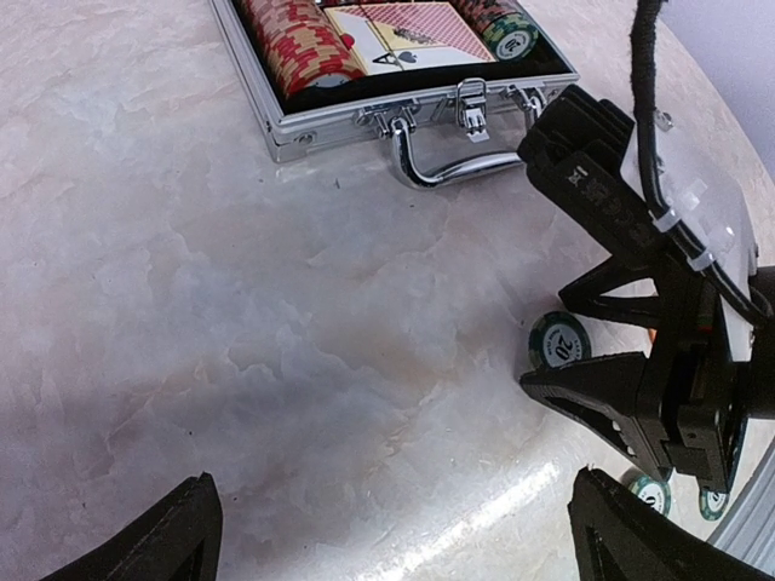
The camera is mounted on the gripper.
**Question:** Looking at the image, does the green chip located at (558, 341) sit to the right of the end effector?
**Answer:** Yes.

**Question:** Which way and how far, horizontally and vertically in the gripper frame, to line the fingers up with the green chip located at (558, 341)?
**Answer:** Right by 8.6 centimetres / down by 2.7 centimetres.

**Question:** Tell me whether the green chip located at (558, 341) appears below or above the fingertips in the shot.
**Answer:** Above.

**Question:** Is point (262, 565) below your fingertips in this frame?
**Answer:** Yes.

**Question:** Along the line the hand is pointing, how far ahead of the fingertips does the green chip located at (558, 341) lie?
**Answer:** 11.1 centimetres.

